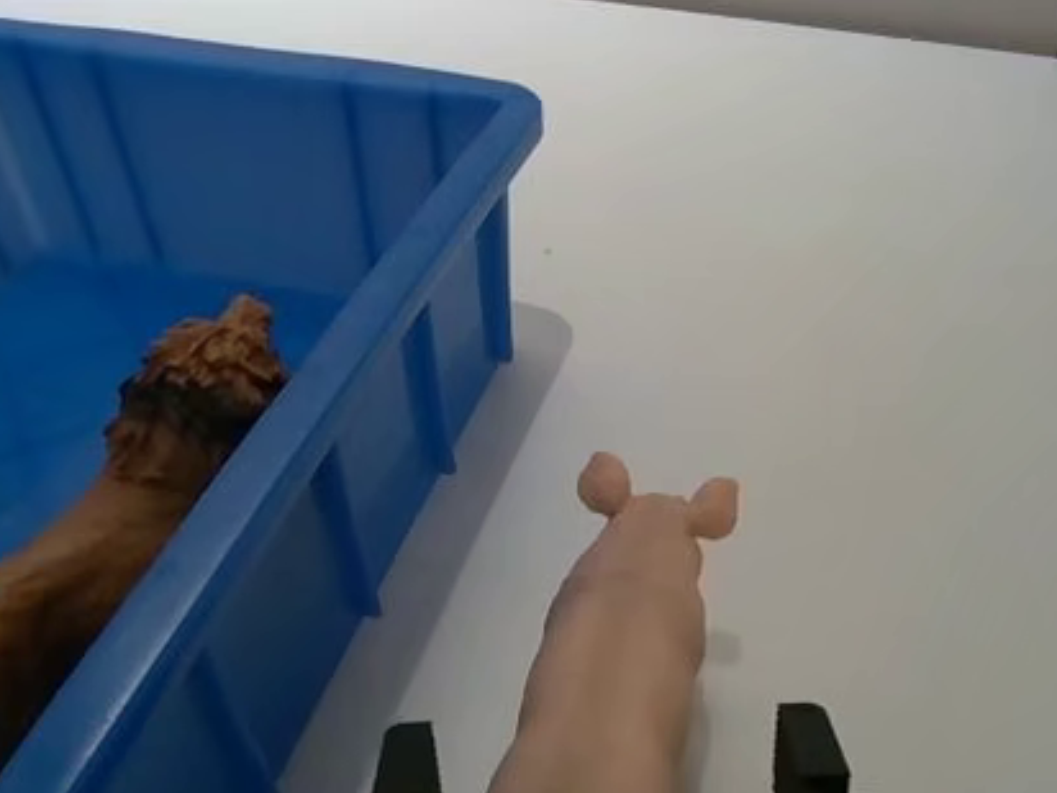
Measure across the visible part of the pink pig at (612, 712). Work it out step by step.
Real size ≈ 2.7 cm
Edges: (522, 698), (694, 726)
Size in pixels = √((694 − 522)² + (726 − 698)²) = 174 px
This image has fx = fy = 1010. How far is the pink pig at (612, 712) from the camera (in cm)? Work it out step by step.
Distance = focal length × real size / size in pixels = 1010 × 2.7 / 174 = 15.7 cm
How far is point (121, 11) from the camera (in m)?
0.46
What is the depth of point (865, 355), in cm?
29.6
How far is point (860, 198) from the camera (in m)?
0.36
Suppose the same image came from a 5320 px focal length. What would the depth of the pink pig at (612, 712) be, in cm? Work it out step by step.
Distance = focal length × real size / size in pixels = 5320 × 2.7 / 174 = 82.6 cm
